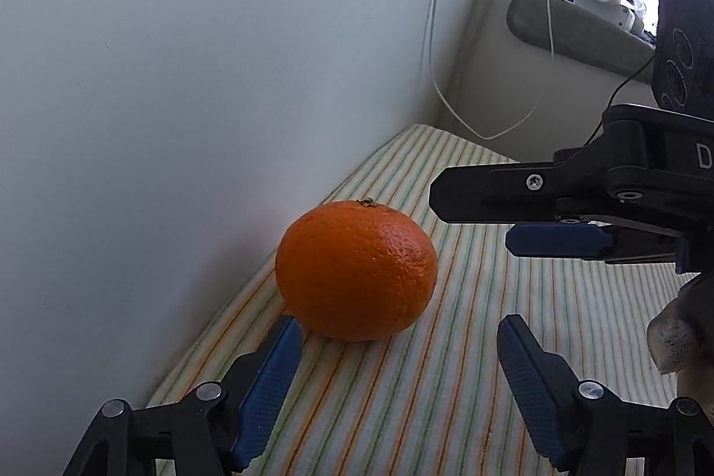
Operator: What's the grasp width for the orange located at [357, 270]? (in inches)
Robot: Best guess: 2.8 inches.
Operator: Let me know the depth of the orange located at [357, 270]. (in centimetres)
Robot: I'd estimate 13.1 centimetres.
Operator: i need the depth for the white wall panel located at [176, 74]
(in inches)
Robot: About 3.1 inches.
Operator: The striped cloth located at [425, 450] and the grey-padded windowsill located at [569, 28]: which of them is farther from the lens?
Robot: The grey-padded windowsill is more distant.
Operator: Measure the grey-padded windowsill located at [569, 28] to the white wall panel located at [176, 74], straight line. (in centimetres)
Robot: My estimate is 48.1 centimetres.
